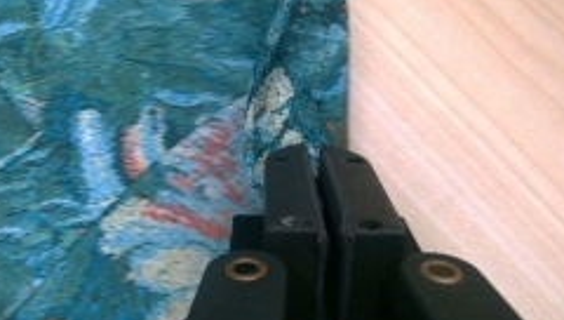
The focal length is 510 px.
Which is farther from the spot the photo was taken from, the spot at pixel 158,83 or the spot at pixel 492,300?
spot at pixel 158,83
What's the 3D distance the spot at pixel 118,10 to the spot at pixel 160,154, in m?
0.045
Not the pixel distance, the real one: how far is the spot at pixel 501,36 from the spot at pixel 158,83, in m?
0.105
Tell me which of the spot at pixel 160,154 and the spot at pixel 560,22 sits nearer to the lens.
spot at pixel 160,154
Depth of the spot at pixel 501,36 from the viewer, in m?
0.160
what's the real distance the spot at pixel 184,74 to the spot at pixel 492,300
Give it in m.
0.102
